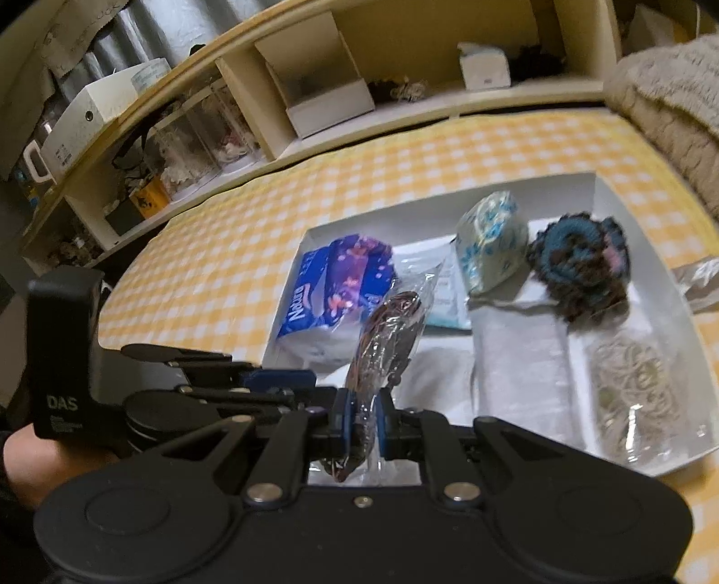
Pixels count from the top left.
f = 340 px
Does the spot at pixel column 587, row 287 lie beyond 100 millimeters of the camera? Yes.
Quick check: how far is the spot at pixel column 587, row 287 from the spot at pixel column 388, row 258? 186 millimeters.
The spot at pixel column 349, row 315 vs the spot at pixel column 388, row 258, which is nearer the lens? The spot at pixel column 349, row 315.
